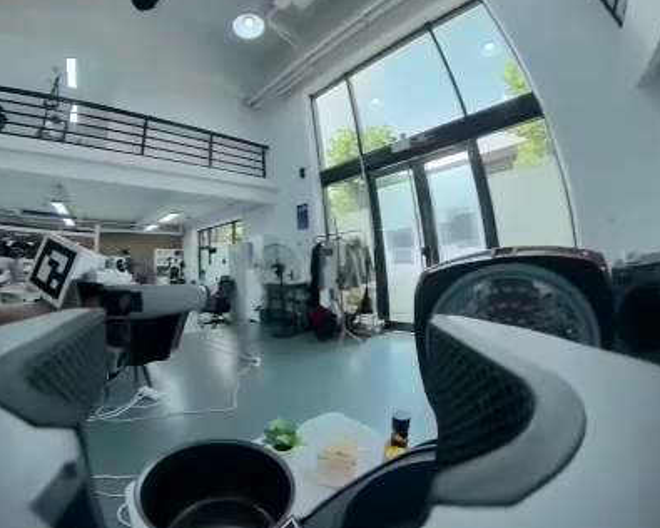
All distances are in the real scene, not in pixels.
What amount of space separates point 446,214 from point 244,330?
3.596 meters

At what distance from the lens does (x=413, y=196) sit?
359.7 cm

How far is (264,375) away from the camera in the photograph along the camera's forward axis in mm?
2584

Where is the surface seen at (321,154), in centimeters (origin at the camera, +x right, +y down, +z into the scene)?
(-9.5, -205.9, 451.7)

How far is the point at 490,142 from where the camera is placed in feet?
9.386

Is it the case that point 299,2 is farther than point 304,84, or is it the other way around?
point 304,84

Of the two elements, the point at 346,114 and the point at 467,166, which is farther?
the point at 346,114

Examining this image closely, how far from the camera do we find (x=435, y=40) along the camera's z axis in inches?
113.69

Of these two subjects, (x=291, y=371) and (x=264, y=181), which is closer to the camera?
(x=291, y=371)

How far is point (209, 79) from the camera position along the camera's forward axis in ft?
12.536

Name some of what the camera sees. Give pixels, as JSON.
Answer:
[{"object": "pot", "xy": [214, 512]}]

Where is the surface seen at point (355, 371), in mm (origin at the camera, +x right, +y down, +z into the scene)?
(285, 1126, 2724)

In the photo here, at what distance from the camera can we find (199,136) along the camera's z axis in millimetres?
3871

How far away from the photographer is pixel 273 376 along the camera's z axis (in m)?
2.549

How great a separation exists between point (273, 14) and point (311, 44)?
0.994 metres

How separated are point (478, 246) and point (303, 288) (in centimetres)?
266.6

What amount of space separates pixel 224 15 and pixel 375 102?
331.4 centimetres

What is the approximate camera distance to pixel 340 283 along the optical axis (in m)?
3.598
